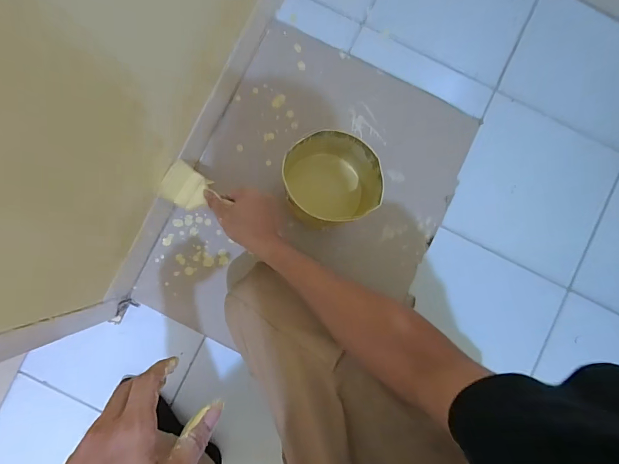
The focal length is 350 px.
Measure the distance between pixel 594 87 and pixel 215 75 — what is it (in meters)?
0.89

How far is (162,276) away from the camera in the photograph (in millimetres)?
659

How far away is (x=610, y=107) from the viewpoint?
83.9 cm

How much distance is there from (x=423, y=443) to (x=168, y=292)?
0.49 meters

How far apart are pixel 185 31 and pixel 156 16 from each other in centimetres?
4.2

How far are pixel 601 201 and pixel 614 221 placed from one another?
0.04m

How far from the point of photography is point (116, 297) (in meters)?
0.62

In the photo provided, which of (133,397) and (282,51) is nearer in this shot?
(133,397)

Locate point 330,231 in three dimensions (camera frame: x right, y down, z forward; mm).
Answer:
(40, -1, 685)

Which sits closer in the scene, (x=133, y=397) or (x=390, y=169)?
(x=133, y=397)

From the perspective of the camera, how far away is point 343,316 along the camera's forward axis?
1.323ft

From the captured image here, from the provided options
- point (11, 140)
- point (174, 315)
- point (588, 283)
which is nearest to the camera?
point (11, 140)

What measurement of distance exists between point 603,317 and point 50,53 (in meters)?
1.03

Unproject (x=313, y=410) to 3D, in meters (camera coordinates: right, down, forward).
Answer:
(0.003, 0.211, 0.414)

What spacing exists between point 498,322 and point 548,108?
59.5 cm

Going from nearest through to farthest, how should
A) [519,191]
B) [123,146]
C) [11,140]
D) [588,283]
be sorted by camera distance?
[11,140] < [123,146] < [588,283] < [519,191]

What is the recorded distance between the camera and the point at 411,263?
0.70m

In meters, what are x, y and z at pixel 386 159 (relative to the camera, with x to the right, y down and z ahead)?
(0.152, -0.145, 0.713)

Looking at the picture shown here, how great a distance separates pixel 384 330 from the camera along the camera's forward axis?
370 millimetres

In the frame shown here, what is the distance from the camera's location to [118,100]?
46.7 cm

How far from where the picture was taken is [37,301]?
1.363ft

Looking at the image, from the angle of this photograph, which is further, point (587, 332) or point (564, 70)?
point (564, 70)

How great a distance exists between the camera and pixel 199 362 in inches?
26.30
